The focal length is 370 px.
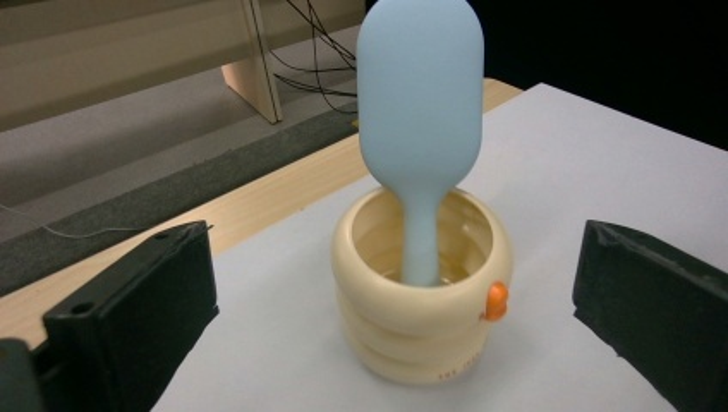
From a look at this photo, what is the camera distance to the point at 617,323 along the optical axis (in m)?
0.08

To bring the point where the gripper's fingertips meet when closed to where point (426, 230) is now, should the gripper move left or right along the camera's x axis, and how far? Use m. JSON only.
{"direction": "right", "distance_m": 0.029}

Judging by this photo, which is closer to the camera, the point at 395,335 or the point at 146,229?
the point at 395,335

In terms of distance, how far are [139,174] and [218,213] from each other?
1327mm

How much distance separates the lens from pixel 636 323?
74 millimetres

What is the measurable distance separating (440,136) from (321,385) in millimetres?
182

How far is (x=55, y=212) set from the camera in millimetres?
1340

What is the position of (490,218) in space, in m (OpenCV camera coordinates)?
(0.074, 0.007, 0.218)

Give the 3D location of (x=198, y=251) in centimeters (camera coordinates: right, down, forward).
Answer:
(-3.7, 1.0, 8.2)

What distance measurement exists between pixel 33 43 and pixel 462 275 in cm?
143.4

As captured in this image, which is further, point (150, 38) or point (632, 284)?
point (150, 38)

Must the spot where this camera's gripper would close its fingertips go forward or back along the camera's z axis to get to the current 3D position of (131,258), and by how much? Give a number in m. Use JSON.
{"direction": "back", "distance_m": 0.042}

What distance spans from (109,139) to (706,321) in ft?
6.74

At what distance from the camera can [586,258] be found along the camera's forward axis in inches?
3.31

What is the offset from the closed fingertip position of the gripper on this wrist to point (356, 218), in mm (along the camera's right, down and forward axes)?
(-14, 0, 111)

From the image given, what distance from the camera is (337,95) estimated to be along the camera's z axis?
74.87 inches

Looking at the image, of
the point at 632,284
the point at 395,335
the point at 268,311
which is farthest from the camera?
the point at 268,311

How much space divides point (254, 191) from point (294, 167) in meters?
0.06

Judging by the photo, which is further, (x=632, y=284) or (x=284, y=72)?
(x=284, y=72)

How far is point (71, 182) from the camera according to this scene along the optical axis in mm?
1464

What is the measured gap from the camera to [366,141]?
0.22 m

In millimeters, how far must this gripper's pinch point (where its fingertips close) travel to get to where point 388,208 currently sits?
132

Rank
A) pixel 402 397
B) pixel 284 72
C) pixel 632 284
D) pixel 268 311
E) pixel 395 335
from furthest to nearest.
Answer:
1. pixel 284 72
2. pixel 268 311
3. pixel 402 397
4. pixel 395 335
5. pixel 632 284

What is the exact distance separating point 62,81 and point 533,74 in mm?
1482

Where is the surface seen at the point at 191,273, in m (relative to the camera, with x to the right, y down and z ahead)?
(-0.037, 0.014, 0.080)

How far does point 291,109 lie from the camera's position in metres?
1.81

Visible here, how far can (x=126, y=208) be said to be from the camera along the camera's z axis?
53.03 inches
